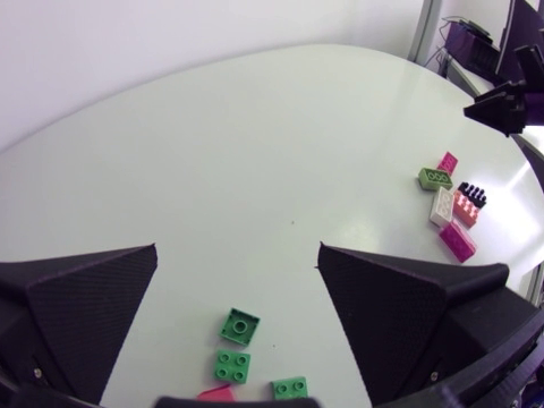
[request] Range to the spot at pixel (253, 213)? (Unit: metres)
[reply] I'd say 0.330 m.
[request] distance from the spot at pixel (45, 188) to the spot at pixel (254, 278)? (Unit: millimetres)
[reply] Just about 378 mm.
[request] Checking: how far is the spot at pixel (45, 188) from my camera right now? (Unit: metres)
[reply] The spot at pixel (45, 188) sits about 0.313 m away.
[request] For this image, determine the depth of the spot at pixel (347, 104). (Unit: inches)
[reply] Somewhere near 19.7 in.
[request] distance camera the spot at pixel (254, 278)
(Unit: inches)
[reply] Somewhere near 11.1 in.
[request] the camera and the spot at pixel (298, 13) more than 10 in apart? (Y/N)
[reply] Y
